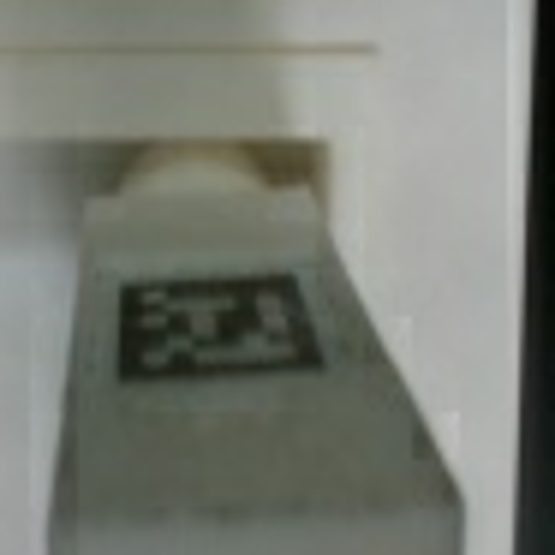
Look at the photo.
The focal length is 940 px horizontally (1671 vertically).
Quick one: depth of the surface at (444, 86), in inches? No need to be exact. ~5 inches.
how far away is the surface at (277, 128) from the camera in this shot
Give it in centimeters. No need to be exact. ~13 centimeters.
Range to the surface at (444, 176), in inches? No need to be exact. ~5 inches.
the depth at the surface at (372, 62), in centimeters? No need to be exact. ~13 centimeters.
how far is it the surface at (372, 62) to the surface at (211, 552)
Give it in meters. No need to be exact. ~0.07 meters.
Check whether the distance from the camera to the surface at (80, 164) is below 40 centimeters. Yes.
